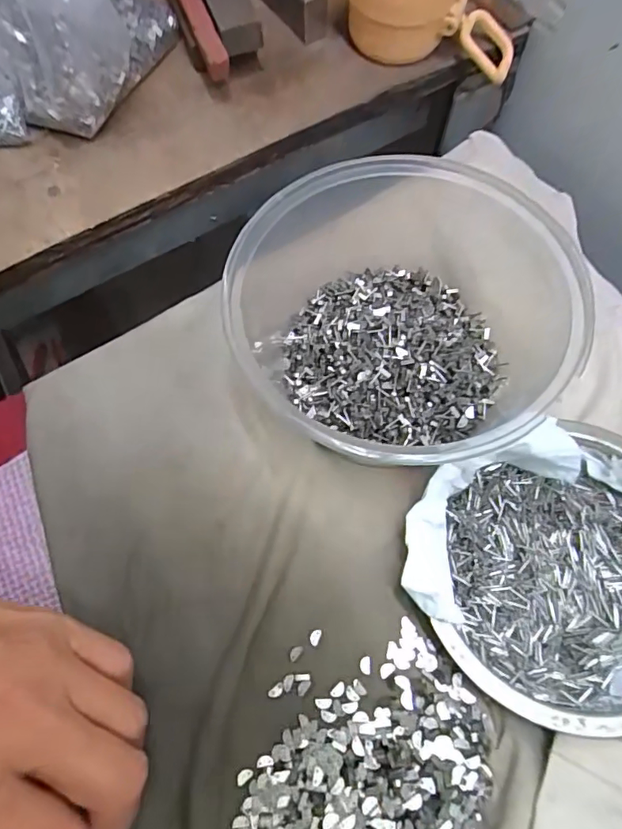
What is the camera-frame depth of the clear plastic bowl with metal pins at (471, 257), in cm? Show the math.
Edge pixels: (221, 309), (595, 309)
Actual span across the view ≈ 16.4 cm
Apparent span = 595 − 221 = 374 px
Focal length ≈ 520 px
Depth = focal length × actual span / apparent span = 520 × 16.4 / 374 = 22.8 cm
